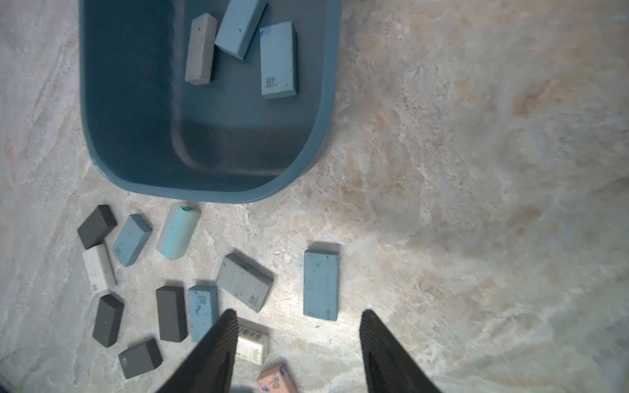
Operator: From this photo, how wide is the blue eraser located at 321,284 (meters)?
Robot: 0.026 meters
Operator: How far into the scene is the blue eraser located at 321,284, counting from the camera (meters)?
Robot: 0.159 meters
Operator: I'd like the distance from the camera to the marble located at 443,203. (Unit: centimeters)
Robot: 14.3 centimeters
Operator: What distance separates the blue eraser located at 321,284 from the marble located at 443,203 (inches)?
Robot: 3.8 inches
